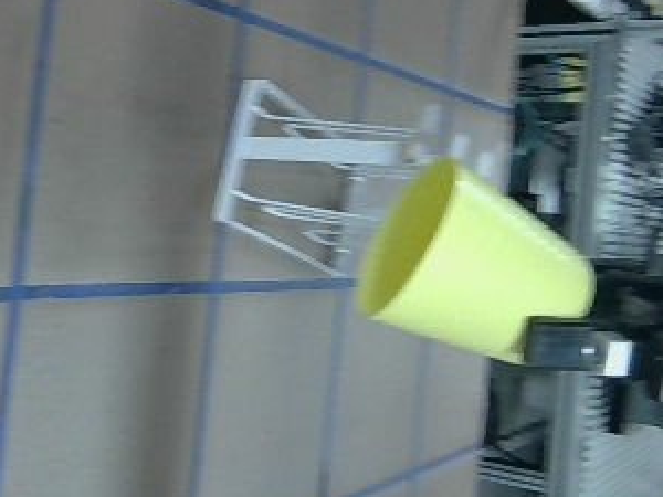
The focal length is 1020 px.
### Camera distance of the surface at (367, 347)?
about 46.3 in

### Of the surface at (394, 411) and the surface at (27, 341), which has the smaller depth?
the surface at (27, 341)

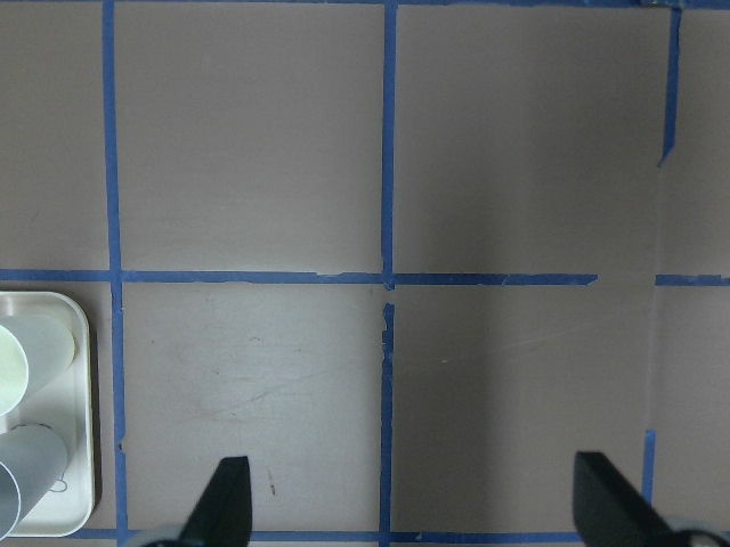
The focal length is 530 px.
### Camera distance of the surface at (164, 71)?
about 17.6 in

